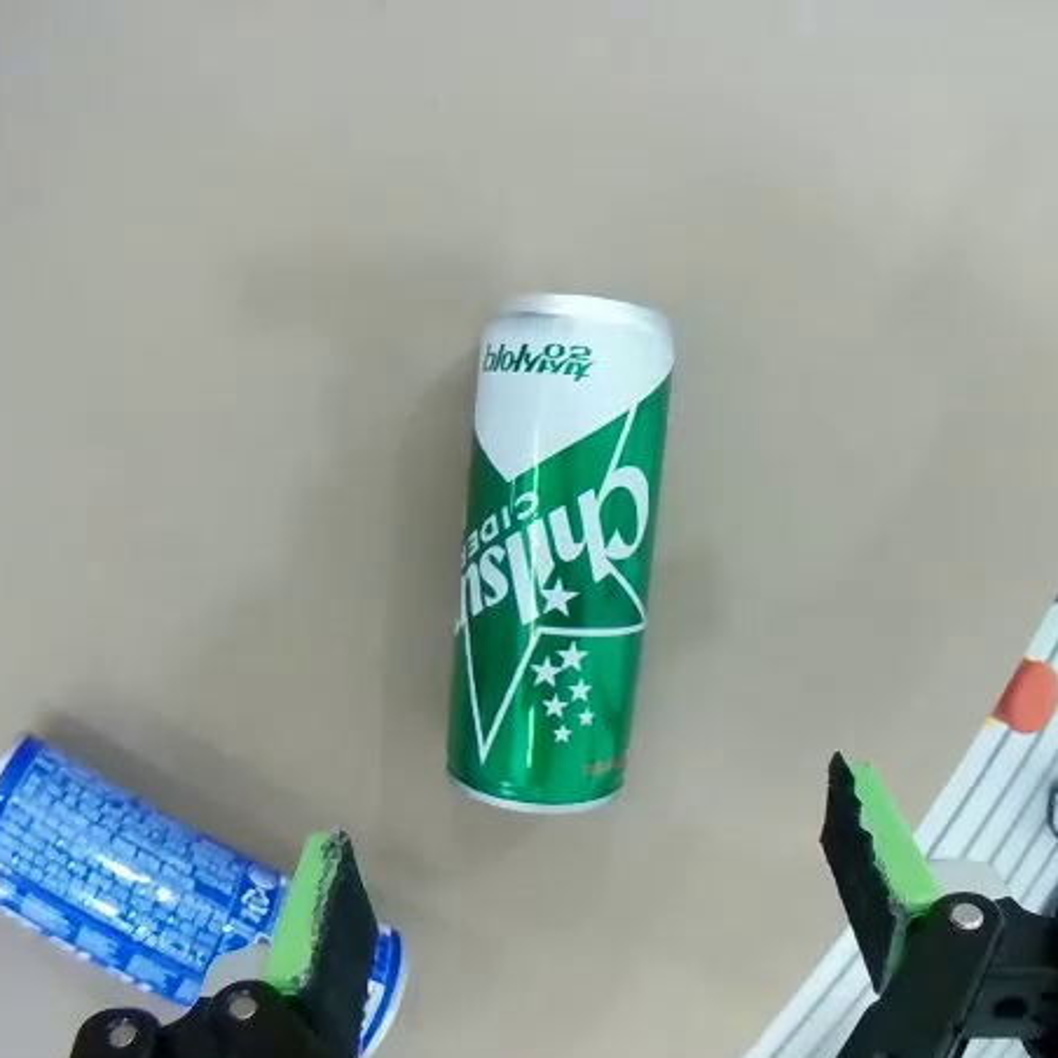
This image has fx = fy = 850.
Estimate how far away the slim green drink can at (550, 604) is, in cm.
21.8
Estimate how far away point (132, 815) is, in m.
0.214
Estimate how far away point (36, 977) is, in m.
0.244
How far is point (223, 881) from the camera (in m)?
0.216
